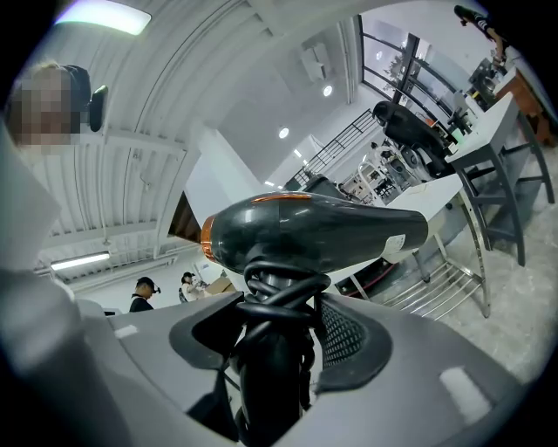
1. Determine whether the hair dryer at (322, 231) is located at a distance greater than 0.2 ft from the camera.
Yes.
